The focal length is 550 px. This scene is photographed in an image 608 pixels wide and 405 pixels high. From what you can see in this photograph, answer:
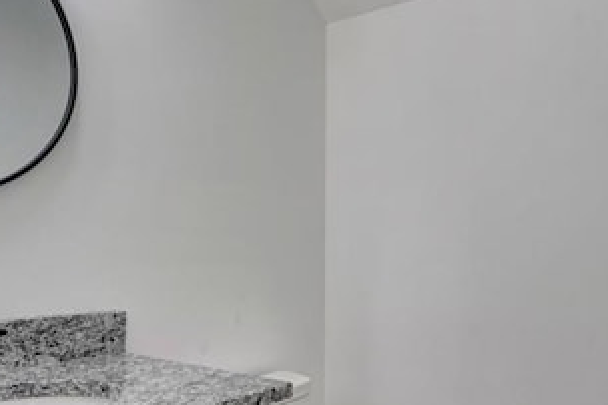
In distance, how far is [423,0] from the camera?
6.27 feet

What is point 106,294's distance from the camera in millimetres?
1400

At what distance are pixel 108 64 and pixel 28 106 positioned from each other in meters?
0.24

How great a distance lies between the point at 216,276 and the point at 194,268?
0.08 m

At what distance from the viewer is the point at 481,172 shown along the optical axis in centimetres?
173

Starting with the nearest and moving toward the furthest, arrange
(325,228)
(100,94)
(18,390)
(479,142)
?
1. (18,390)
2. (100,94)
3. (479,142)
4. (325,228)

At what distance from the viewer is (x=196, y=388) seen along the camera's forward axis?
3.20 feet

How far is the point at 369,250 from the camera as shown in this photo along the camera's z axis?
1.99 metres

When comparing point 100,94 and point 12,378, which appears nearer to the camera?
point 12,378

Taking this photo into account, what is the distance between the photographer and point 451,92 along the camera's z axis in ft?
5.96

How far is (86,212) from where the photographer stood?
54.7 inches

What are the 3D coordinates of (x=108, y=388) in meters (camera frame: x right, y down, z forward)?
(-0.35, 0.35, 1.03)

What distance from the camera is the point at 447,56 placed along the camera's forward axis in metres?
1.84

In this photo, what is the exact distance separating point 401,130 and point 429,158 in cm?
15

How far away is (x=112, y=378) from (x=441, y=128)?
1259 millimetres

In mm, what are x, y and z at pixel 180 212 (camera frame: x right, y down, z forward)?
(-339, 36, 1597)

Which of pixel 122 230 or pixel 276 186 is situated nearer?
pixel 122 230

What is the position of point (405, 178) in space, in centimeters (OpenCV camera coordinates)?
(36, -8, 191)

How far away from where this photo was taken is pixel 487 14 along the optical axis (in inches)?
69.3

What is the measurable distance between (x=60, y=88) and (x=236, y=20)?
0.64 m

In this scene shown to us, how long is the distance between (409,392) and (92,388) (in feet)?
3.75

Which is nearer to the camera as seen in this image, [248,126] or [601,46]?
[601,46]

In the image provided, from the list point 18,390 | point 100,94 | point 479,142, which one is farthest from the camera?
point 479,142
